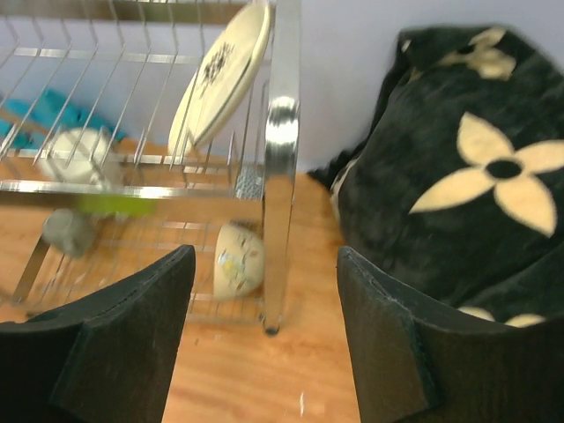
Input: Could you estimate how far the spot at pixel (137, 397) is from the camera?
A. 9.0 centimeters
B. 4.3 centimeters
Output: A. 9.0 centimeters
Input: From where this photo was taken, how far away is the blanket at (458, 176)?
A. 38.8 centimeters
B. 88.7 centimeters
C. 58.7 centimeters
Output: A. 38.8 centimeters
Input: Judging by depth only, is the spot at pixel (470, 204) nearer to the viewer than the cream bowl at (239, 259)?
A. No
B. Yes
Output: B. Yes
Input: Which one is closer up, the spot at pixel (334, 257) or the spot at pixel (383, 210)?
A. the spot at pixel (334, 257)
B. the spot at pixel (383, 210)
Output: B. the spot at pixel (383, 210)
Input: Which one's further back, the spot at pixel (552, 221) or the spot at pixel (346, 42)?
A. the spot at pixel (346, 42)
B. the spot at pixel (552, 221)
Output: A. the spot at pixel (346, 42)
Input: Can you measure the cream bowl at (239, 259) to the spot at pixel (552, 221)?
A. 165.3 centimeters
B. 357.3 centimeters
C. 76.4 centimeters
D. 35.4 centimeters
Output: D. 35.4 centimeters
